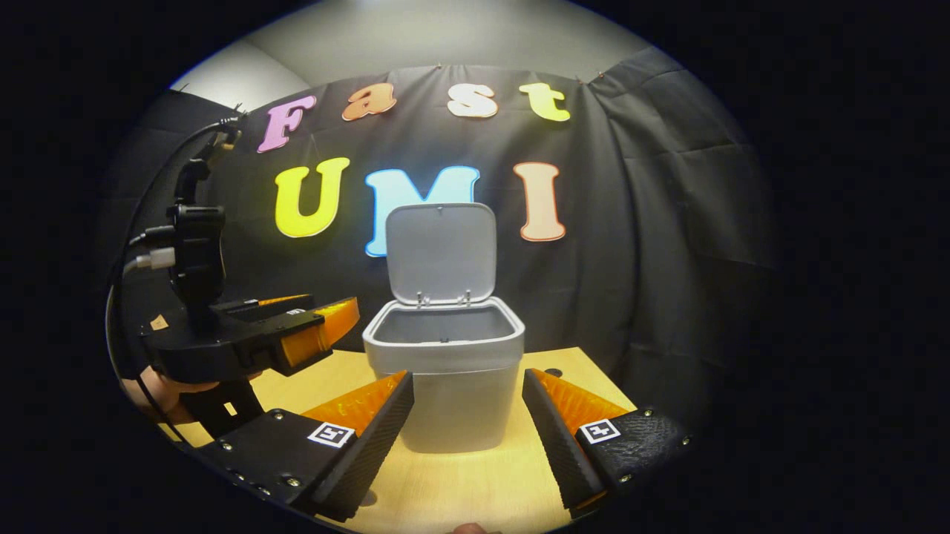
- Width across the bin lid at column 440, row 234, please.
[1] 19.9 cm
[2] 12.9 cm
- 1
